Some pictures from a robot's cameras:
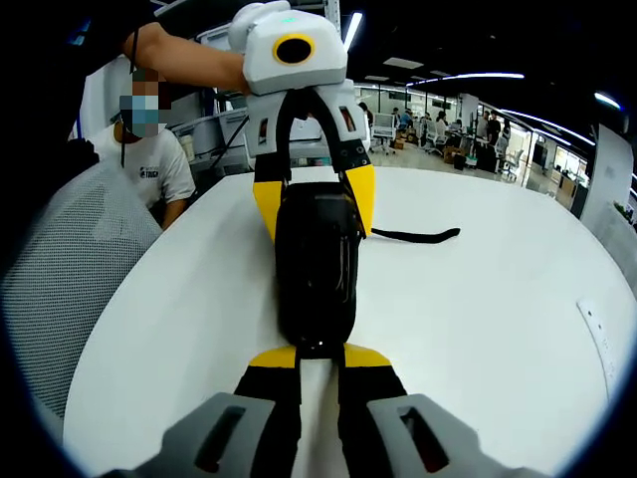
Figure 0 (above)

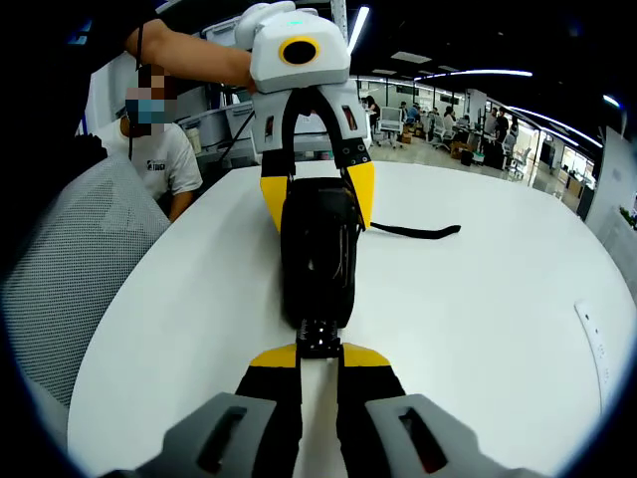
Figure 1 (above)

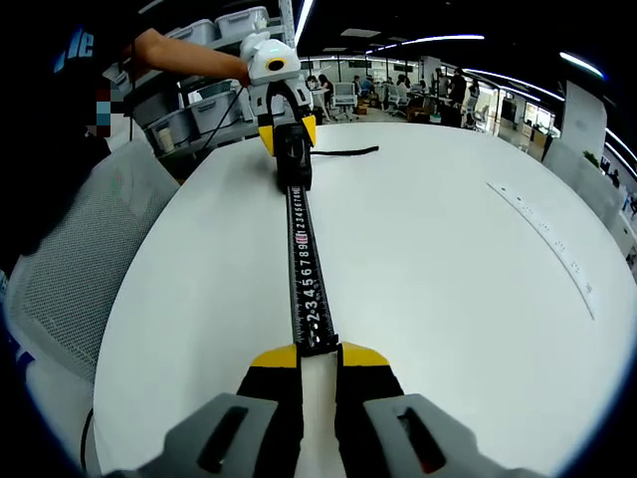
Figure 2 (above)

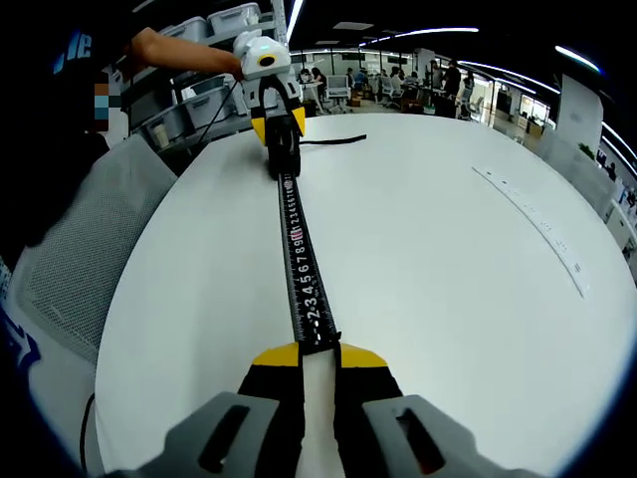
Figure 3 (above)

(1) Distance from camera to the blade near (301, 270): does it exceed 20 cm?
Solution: nope
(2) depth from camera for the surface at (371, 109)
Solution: around 378.1 cm
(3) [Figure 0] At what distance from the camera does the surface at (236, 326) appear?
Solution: around 14.0 cm
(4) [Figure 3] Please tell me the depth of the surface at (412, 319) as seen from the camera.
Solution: around 13.3 cm
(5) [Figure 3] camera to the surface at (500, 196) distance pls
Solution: around 23.0 cm
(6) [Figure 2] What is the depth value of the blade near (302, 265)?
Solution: around 16.6 cm
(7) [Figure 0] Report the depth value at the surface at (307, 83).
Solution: around 12.6 cm
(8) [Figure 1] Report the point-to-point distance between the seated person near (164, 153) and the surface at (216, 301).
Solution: around 86.9 cm
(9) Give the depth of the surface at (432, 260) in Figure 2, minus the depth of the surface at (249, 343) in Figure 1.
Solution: 3.9 cm
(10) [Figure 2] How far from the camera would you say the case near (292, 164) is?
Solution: around 24.7 cm
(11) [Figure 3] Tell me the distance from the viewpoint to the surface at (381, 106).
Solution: around 405.2 cm
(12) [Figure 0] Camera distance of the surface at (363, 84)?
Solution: around 447.8 cm
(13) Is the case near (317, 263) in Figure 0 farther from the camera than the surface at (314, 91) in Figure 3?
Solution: nope
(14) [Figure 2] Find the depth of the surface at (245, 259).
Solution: around 19.3 cm
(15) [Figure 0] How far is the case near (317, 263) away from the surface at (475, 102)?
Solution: around 641.6 cm
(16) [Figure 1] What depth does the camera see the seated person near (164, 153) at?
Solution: around 64.4 cm
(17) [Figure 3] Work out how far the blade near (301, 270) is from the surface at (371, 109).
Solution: around 482.3 cm
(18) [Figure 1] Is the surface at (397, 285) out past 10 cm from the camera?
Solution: yep
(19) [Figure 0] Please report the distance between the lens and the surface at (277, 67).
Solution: around 10.9 cm
